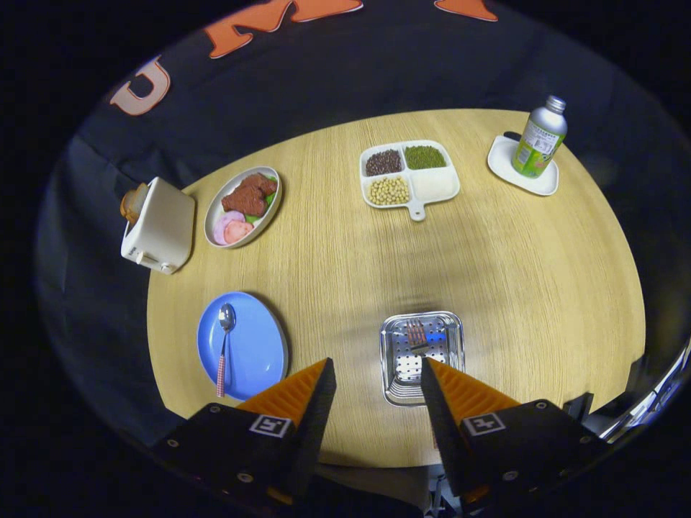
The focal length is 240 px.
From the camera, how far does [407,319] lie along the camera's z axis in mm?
266

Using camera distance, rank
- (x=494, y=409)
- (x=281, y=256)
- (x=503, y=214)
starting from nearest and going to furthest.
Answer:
(x=494, y=409)
(x=503, y=214)
(x=281, y=256)

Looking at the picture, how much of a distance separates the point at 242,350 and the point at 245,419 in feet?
1.051

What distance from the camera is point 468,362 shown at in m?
0.230

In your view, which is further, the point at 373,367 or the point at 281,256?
the point at 281,256

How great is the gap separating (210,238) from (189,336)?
242 mm

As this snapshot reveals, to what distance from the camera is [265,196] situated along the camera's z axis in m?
0.431

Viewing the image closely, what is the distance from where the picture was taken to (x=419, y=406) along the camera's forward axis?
0.736 feet

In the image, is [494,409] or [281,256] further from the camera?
[281,256]

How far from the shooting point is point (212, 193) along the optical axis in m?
0.546

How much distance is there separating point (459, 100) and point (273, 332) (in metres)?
0.724

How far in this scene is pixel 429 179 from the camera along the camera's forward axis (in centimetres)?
33.3

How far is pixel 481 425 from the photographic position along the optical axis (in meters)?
0.052

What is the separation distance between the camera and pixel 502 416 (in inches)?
2.10

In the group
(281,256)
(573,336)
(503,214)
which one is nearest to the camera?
(573,336)

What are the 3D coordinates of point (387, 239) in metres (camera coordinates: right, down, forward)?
(0.059, -0.031, 0.331)

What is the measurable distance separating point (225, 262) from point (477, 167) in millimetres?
506

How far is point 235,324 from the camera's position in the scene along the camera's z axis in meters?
0.359

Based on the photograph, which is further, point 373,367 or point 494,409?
point 373,367

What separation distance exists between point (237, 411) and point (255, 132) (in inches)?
29.06

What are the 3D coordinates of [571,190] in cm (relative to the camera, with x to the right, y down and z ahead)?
(38.9, -15.1, 25.3)

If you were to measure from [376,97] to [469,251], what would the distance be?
0.499 m

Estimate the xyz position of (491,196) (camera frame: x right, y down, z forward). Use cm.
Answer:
(22.1, -11.4, 30.1)
